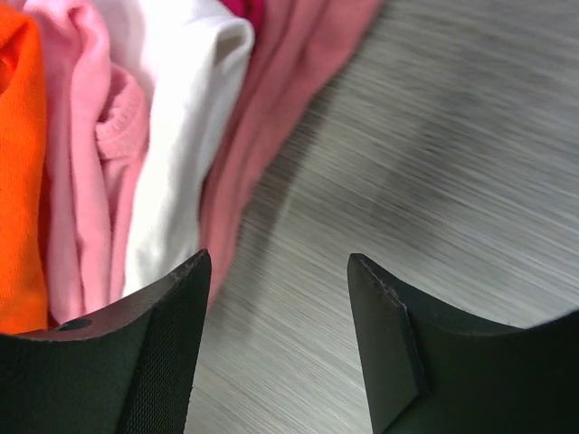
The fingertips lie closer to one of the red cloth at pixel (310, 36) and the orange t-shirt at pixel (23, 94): the red cloth.
